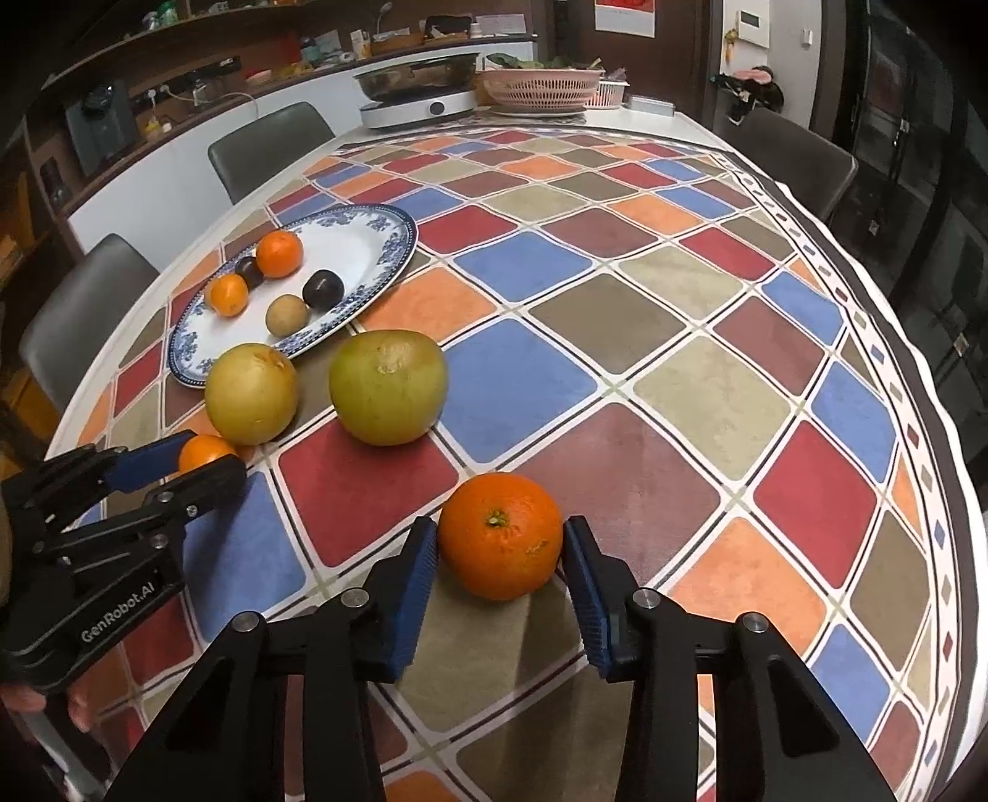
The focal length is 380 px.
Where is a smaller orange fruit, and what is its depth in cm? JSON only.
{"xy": [279, 248], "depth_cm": 23.2}
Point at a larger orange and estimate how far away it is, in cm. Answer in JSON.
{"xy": [499, 524], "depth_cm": 10.6}
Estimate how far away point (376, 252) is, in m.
0.247
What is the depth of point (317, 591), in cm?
12.7
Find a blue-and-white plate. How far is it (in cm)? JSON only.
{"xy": [365, 243], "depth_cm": 26.1}
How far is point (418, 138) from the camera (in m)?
0.495
